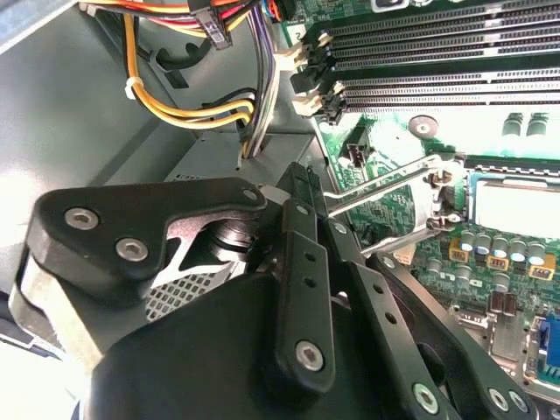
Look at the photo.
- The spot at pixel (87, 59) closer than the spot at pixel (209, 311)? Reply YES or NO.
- NO
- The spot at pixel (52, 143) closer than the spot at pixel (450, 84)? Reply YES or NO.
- NO
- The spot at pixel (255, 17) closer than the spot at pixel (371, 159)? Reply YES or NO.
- YES
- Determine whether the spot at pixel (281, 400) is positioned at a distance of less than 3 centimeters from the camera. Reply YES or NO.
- NO
